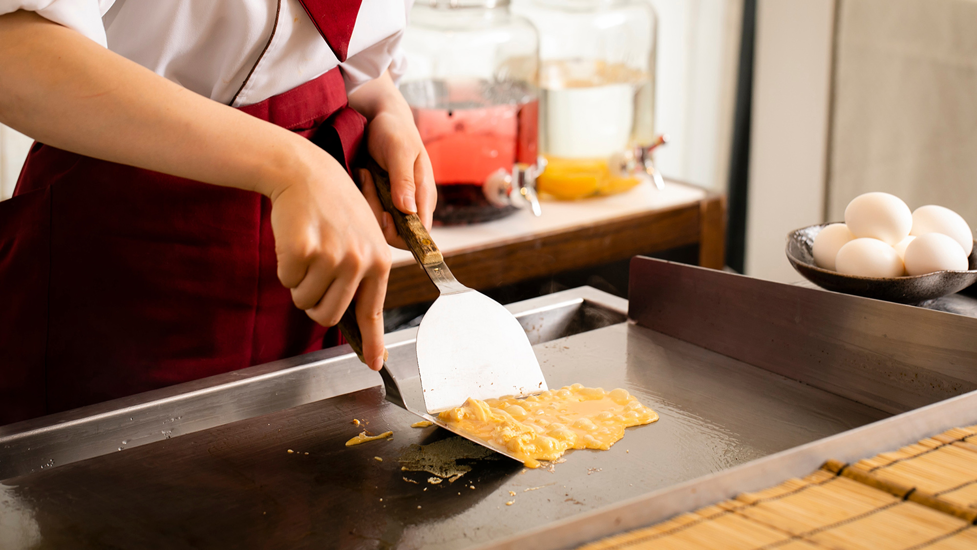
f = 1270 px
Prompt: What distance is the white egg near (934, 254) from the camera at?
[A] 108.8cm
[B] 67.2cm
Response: A

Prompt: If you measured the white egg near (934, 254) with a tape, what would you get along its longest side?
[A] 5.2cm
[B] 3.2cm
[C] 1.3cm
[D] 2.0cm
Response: A

